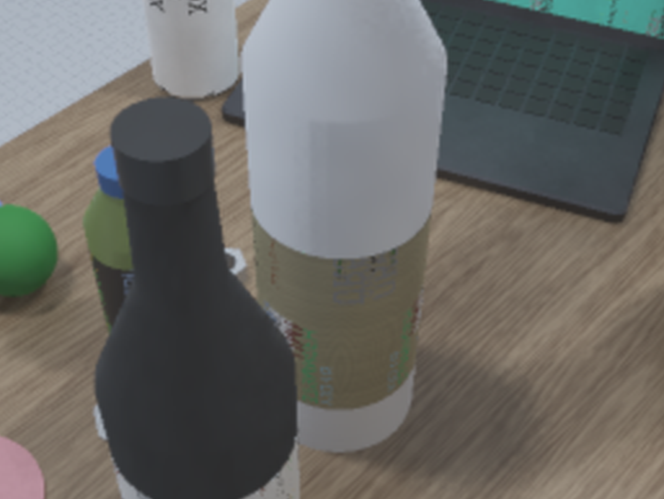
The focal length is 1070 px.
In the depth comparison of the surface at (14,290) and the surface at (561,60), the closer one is the surface at (14,290).
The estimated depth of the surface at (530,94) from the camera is 32.1 in.
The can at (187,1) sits 30.0 in from the camera.
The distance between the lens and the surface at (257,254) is 20.8 in.
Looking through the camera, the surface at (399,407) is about 23.4 in away.
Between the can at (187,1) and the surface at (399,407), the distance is 13.3 in.
